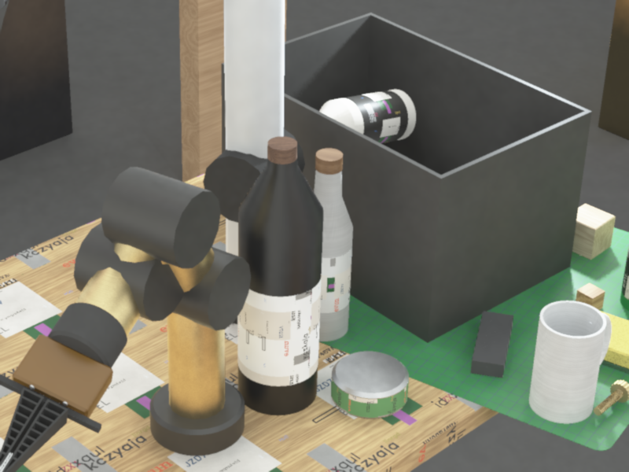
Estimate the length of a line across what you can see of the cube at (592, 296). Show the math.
True span ≈ 3.5 cm
Opposite edges: (577, 290), (603, 300)
Apparent span = √((603 - 577)² + (300 - 290)²) = 28 px
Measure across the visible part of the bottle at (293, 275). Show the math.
True span ≈ 7.5 cm
Opposite edges: (250, 275), (320, 275)
Apparent span = 320 - 250 = 70 px
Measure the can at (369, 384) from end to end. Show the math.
True span ≈ 8.4 cm
Opposite edges: (331, 384), (408, 384)
Apparent span = 408 - 331 = 77 px
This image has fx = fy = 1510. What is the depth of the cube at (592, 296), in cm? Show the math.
Depth = focal length · true span / apparent span = 1510 · 3.5 / 28 = 188.8 cm
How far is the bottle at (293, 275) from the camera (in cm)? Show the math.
Depth = focal length · true span / apparent span = 1510 · 7.5 / 70 = 161.8 cm
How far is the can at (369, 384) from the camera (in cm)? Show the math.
Depth = focal length · true span / apparent span = 1510 · 8.4 / 77 = 164.7 cm
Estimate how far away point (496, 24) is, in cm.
494.9
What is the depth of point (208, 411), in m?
1.572
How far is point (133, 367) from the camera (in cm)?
170.5
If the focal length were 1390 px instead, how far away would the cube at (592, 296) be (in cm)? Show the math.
Depth = focal length · true span / apparent span = 1390 · 3.5 / 28 = 173.8 cm
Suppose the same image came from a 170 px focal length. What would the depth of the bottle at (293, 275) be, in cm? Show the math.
Depth = focal length · true span / apparent span = 170 · 7.5 / 70 = 18.2 cm
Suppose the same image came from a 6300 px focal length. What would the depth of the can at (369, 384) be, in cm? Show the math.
Depth = focal length · true span / apparent span = 6300 · 8.4 / 77 = 687.3 cm
